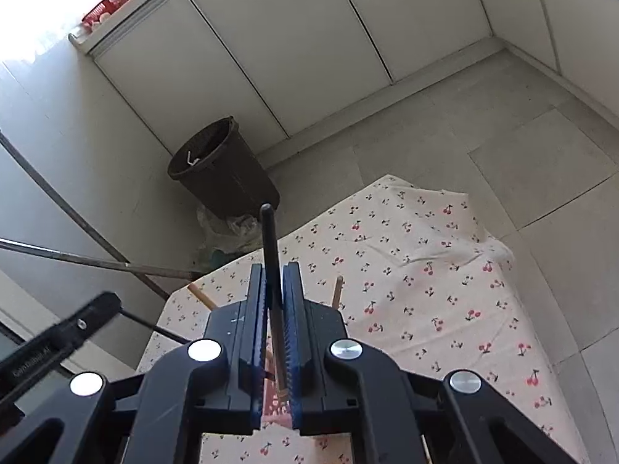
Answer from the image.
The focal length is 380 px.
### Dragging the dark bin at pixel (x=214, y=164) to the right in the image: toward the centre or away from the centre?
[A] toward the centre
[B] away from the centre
A

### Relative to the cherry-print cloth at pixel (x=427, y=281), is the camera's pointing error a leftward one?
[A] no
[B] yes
B

